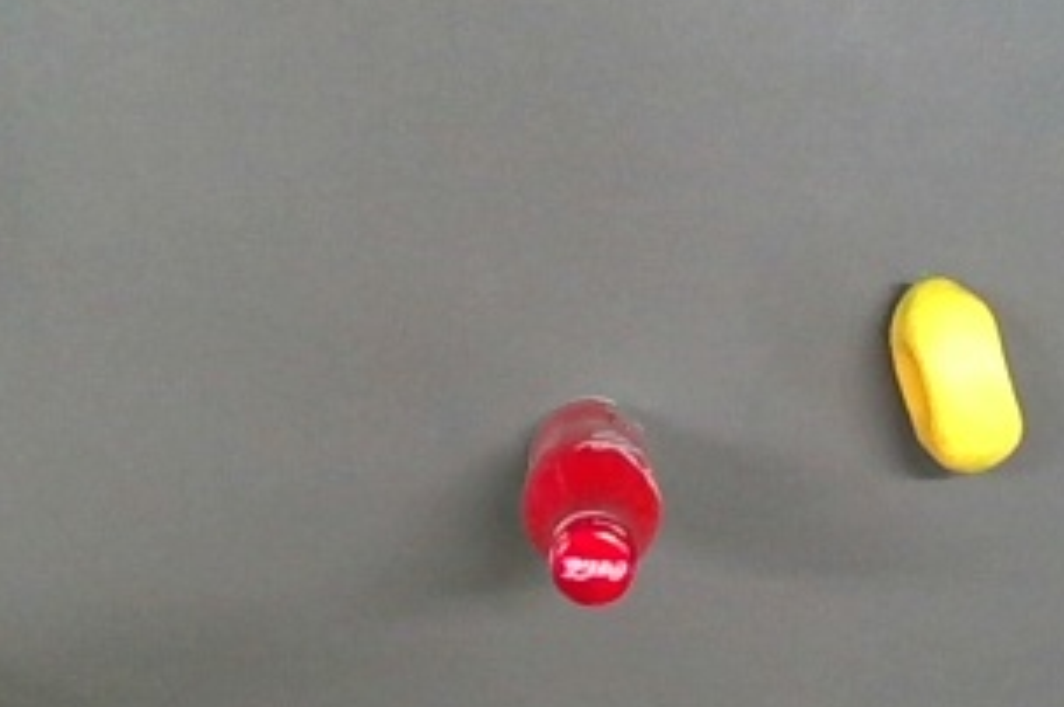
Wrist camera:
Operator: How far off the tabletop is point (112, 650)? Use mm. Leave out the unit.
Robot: 0
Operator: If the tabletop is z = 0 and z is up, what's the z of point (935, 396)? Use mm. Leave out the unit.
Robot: 45
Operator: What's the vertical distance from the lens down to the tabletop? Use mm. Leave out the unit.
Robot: 609
